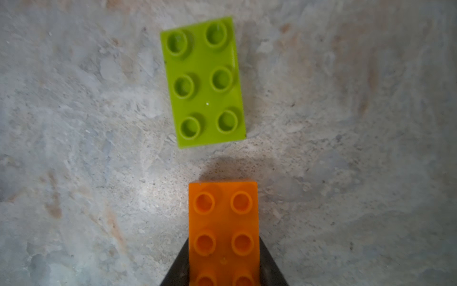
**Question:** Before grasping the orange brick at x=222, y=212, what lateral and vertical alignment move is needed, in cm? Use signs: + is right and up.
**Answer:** (0.0, 3.0)

